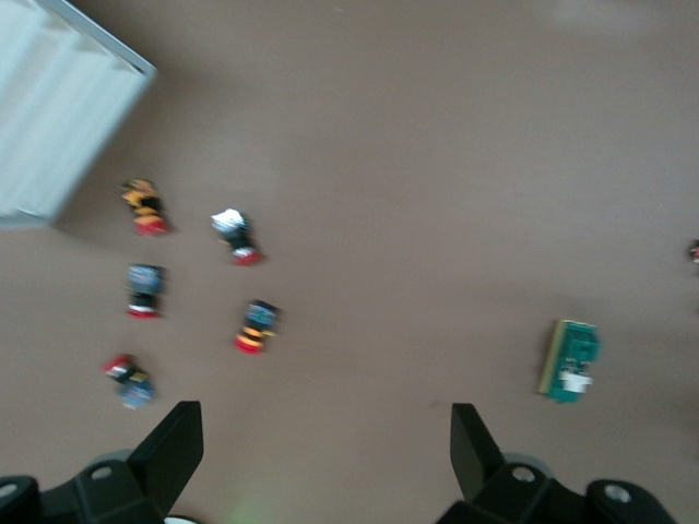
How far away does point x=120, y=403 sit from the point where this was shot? 0.659 meters
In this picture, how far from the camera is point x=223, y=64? 0.600 meters
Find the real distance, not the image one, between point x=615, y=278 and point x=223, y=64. 0.663 meters
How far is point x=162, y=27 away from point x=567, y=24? 0.574 meters
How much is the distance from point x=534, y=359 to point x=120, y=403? 0.652 meters
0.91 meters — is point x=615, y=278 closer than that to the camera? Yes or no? yes
